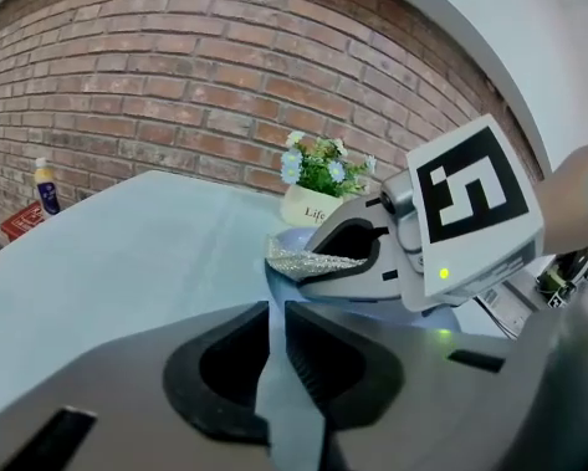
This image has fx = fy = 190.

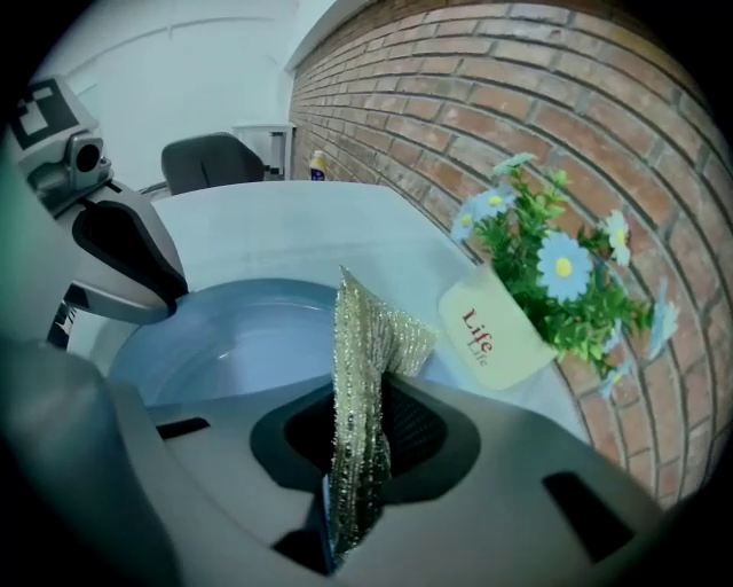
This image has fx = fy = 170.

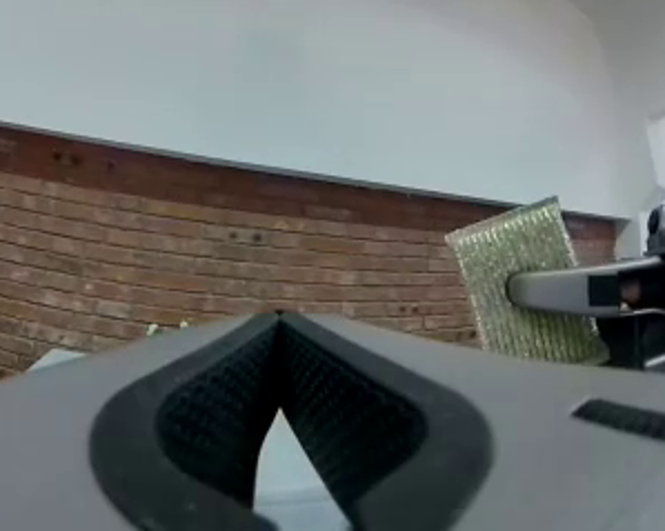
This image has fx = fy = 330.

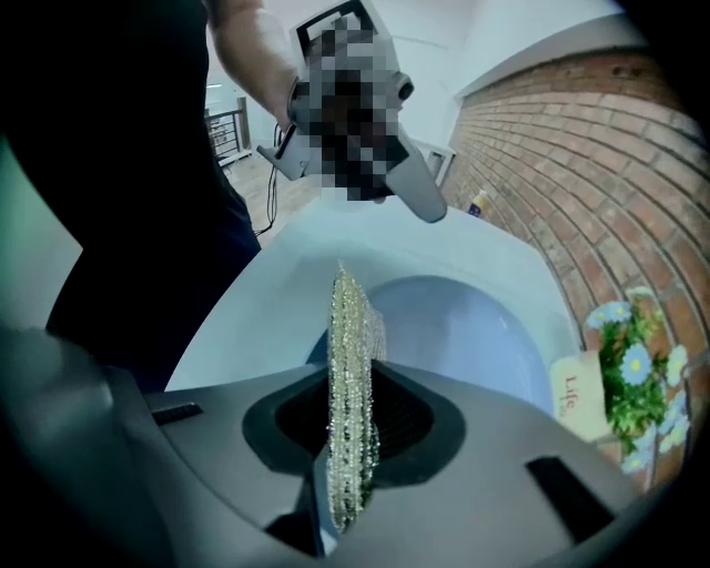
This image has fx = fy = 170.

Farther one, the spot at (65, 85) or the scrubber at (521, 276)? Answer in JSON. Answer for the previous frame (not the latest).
{"result": "spot at (65, 85)"}

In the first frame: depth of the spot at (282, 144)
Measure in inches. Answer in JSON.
{"result_in": 17.1}

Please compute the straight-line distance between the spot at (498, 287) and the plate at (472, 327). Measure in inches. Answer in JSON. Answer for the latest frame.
{"result_in": 4.6}

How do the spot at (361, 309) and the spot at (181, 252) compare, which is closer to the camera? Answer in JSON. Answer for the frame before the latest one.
{"result": "spot at (181, 252)"}

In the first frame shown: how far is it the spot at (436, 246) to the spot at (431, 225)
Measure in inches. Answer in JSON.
{"result_in": 0.5}

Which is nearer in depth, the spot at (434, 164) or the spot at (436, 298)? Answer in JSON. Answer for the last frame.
{"result": "spot at (436, 298)"}

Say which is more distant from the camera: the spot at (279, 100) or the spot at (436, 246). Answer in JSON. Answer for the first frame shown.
{"result": "spot at (279, 100)"}

